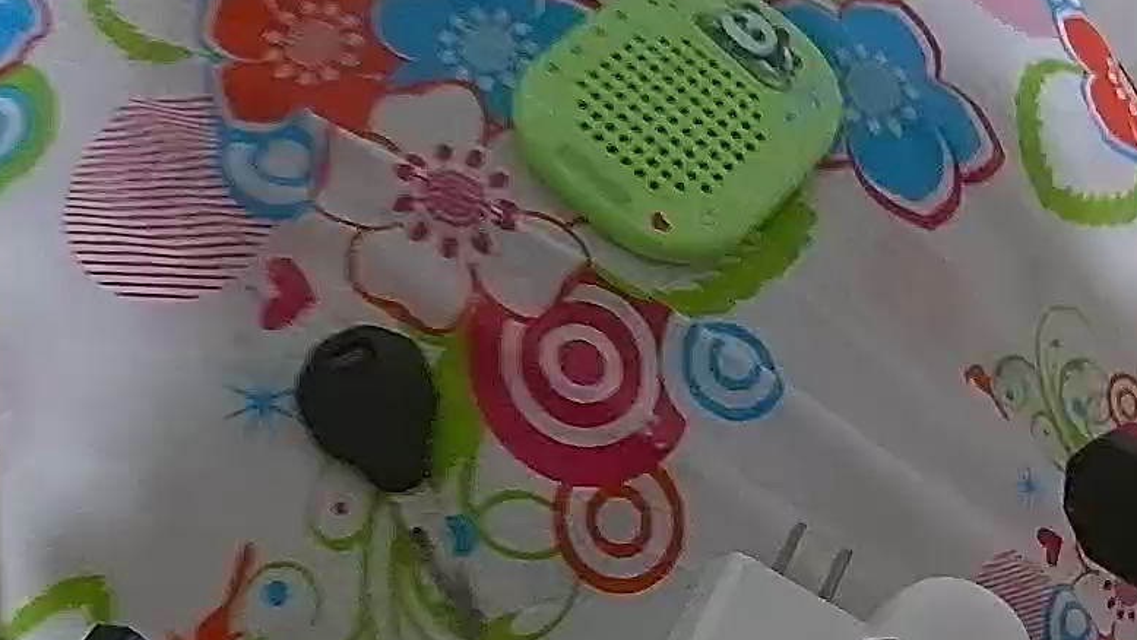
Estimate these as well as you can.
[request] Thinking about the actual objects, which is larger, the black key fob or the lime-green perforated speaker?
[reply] The lime-green perforated speaker.
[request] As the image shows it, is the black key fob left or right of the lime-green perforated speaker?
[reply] Left.
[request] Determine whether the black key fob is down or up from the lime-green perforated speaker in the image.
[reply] Down.
